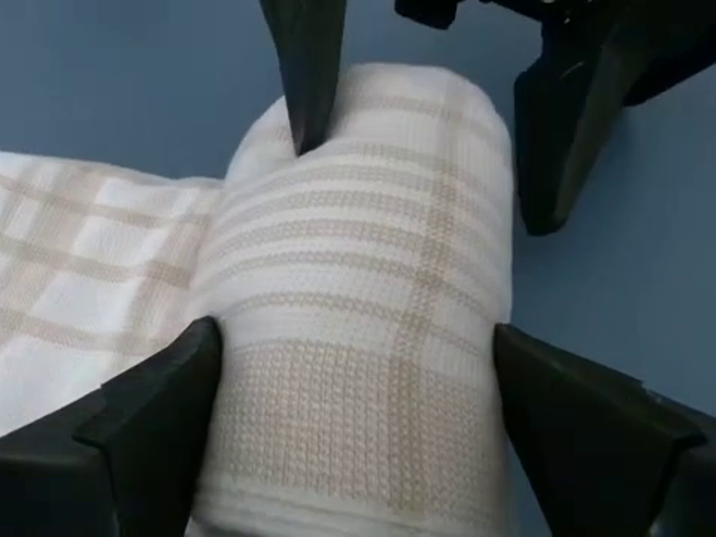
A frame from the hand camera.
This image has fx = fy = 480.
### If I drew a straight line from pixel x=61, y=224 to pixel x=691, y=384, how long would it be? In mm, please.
195 mm.

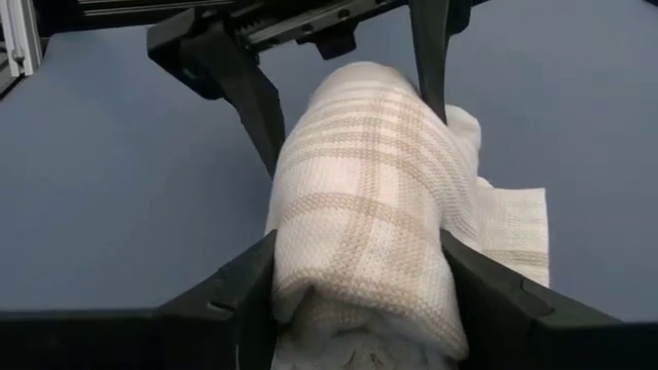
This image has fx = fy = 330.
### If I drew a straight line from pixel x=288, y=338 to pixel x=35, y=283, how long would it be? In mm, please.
135 mm.

